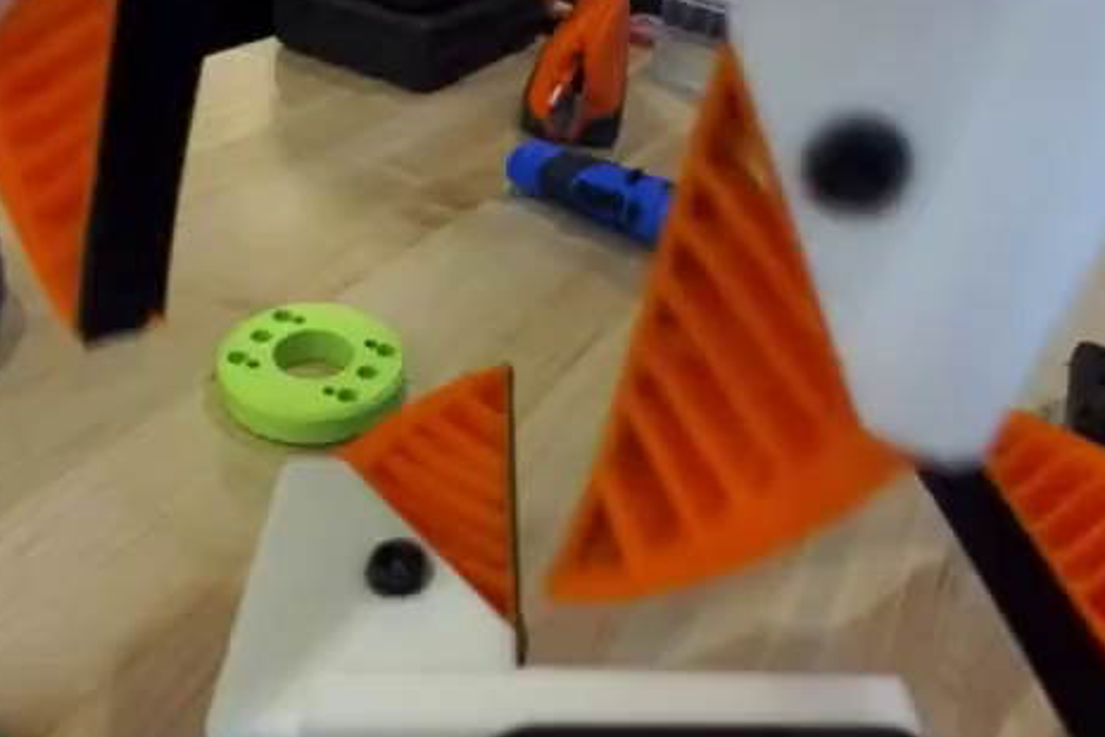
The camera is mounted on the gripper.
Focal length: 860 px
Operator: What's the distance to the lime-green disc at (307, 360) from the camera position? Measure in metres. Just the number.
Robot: 0.436
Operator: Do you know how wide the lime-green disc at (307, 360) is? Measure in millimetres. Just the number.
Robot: 84
